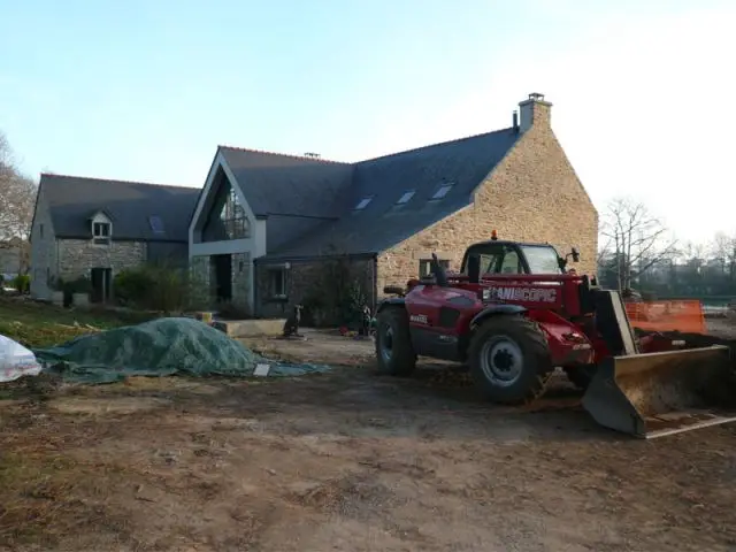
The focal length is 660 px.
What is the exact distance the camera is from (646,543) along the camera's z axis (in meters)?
4.14

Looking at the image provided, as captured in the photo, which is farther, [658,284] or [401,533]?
[658,284]

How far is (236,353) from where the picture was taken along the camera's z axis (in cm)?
1114

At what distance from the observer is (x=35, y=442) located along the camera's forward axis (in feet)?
20.0

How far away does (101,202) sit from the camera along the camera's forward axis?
35250 mm

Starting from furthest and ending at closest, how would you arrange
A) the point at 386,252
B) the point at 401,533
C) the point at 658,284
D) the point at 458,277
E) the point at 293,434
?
the point at 658,284 → the point at 386,252 → the point at 458,277 → the point at 293,434 → the point at 401,533

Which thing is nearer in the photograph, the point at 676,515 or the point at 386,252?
the point at 676,515

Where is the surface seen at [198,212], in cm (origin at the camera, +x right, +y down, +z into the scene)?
(-762, -287, 2969)

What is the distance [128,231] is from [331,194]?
1216cm

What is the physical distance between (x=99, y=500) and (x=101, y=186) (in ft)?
114

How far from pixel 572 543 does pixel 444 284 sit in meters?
6.00

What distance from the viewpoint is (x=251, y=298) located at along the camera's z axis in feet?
84.4

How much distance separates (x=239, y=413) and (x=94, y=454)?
216cm

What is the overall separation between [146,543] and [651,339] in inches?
262

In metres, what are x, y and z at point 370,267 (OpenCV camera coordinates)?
(0.09, -0.27, 20.66)

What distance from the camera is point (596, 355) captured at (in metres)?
8.00

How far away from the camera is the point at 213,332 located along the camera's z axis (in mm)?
11445

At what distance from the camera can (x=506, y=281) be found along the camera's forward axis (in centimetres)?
893

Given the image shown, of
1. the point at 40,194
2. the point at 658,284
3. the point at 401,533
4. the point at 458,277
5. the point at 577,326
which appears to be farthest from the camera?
the point at 658,284

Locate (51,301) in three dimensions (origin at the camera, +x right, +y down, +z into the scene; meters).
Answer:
(-14.69, 1.20, 30.66)

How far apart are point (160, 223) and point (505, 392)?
30898 millimetres

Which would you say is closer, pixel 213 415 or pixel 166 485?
pixel 166 485

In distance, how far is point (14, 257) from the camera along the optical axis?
65062mm
